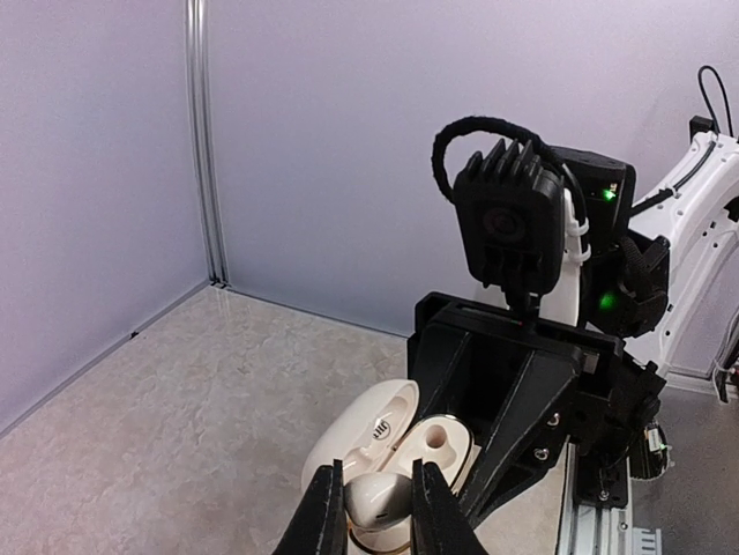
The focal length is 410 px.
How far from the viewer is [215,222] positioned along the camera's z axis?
2.678 ft

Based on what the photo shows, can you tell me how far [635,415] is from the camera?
35.8 cm

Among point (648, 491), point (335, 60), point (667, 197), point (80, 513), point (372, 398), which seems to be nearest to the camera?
point (372, 398)

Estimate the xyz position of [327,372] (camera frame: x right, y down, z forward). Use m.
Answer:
(-0.063, 0.138, 0.586)

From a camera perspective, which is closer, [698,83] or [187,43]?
[698,83]

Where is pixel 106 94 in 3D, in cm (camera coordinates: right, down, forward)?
(-42.6, -29.7, 51.7)

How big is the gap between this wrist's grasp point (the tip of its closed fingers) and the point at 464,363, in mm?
77

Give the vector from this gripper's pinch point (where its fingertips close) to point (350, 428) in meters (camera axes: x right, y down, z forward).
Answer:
(-0.007, -0.008, 0.017)

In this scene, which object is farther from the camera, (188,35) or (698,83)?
(188,35)

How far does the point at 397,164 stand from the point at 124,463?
577 mm

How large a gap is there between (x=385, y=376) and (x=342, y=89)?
447mm

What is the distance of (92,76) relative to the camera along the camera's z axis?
0.48 m

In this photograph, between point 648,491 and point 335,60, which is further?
point 335,60

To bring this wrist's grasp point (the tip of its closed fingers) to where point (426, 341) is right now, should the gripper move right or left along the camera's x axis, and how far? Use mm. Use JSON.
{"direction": "right", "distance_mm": 22}

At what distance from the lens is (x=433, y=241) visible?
654mm

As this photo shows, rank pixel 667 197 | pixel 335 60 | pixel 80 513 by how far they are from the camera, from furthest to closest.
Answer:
1. pixel 335 60
2. pixel 80 513
3. pixel 667 197

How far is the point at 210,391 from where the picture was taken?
0.54m

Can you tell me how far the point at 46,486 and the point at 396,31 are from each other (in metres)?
0.79

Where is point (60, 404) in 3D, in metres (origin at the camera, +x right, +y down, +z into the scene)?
(-0.469, 0.190, 0.473)

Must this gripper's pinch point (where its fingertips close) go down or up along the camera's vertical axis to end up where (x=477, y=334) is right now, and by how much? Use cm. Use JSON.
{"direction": "up", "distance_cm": 2.8}

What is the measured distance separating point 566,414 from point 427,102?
1.716ft

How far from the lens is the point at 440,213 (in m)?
0.63

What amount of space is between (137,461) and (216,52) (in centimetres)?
69.4

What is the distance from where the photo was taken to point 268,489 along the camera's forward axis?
15.92 inches

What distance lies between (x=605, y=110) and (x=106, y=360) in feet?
2.80

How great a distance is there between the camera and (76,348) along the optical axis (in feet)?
1.84

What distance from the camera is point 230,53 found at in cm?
64.5
